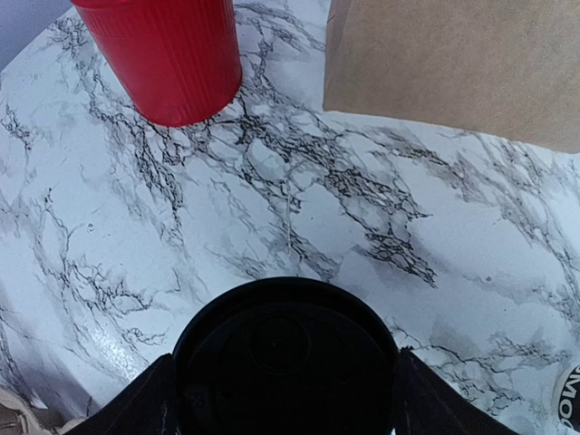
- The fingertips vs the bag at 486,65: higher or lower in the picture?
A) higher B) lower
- B) lower
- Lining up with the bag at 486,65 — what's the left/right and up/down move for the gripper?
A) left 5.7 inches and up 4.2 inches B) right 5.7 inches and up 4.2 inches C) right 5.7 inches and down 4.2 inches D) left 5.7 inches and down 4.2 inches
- B) right 5.7 inches and up 4.2 inches
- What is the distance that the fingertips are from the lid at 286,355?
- 0.3 inches.
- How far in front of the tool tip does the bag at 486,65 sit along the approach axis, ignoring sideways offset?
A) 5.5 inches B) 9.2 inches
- A) 5.5 inches
